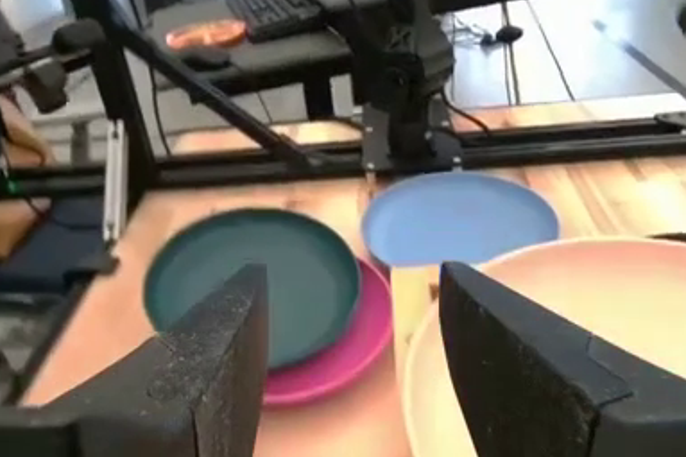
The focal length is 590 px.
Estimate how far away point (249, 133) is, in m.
0.75
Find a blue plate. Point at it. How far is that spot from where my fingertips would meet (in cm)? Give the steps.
Where the fingertips would meet: pixel (359, 284), depth ≈ 10.9 cm
Blue plate: pixel (463, 217), depth ≈ 63.1 cm
Forward = object depth - fingertip depth = 63.1 - 10.9 = 52.2 cm
Right of the fingertips ≈ 16.2 cm
Down from the fingertips ≈ 1.6 cm
Straight-line distance = √(forward² + right² + down²) = √(52.2² + 16.2² + 1.6²) = 54.7 cm
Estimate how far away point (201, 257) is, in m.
0.57
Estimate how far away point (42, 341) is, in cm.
56.4
